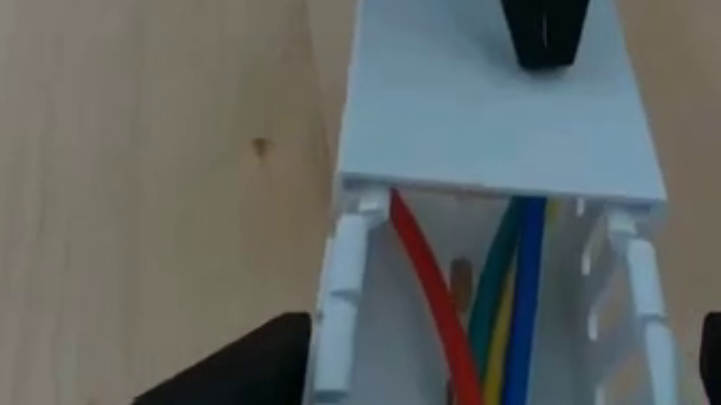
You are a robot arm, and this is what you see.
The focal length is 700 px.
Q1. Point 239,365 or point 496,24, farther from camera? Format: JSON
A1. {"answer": "point 496,24"}

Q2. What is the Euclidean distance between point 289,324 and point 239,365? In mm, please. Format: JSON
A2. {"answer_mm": 17}

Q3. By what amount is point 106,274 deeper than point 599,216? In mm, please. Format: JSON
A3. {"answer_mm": 31}

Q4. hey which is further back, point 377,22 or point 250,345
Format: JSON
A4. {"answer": "point 377,22"}

